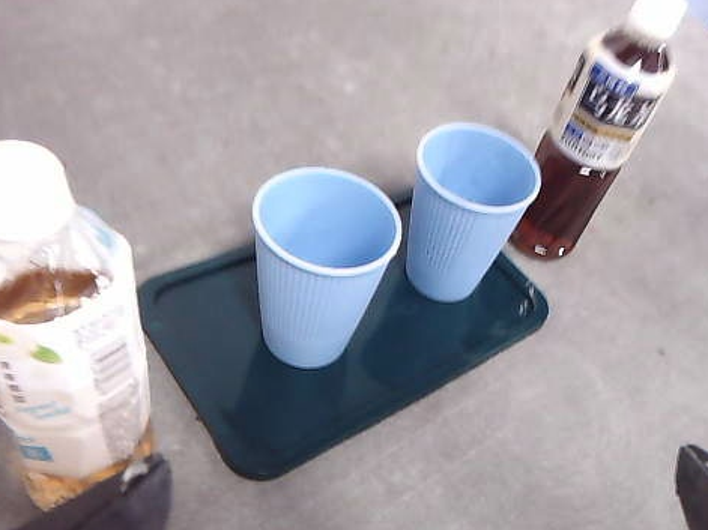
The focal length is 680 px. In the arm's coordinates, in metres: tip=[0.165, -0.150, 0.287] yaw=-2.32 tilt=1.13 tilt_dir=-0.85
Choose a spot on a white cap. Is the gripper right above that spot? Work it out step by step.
White cap: at (12, 180)
Where the gripper would land: below the picture
Offset right in the picture ≈ -0.128 m
Offset up in the picture ≈ 0.119 m
Picture right, in the arm's axes = (cos(yaw), sin(yaw)) = (cos(-2.32), sin(-2.32)) = (-0.681, -0.732)
Picture up, in the arm's axes = (-sin(yaw), cos(yaw)) = (0.732, -0.681)
Move = offset right × picture right + offset up × picture up = -0.128 × (-0.681, -0.732) + 0.119 × (0.732, -0.681) = (0.174, 0.013) m
Target = tip + move = (0.165, -0.150) + (0.174, 0.013) = (0.339, -0.137) m
Length of the move = √(0.174² + 0.013²) = 0.174 m
Lined up (within 0.02 m)? 0.174 ≥ 0.02, so no
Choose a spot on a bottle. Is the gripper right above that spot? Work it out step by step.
Bottle: at (35, 275)
Where the gripper would land: below the picture
Offset right in the picture ≈ -0.125 m
Offset up in the picture ≈ 0.113 m
Picture right, in the arm's axes = (cos(yaw), sin(yaw)) = (cos(-2.32), sin(-2.32)) = (-0.681, -0.732)
Picture up, in the arm's axes = (-sin(yaw), cos(yaw)) = (0.732, -0.681)
Move = offset right × picture right + offset up × picture up = -0.125 × (-0.681, -0.732) + 0.113 × (0.732, -0.681) = (0.168, 0.015) m
Target = tip + move = (0.165, -0.150) + (0.168, 0.015) = (0.333, -0.135) m
Length of the move = √(0.168² + 0.015²) = 0.169 m
Lined up (within 0.02 m)? 0.169 ≥ 0.02, so no
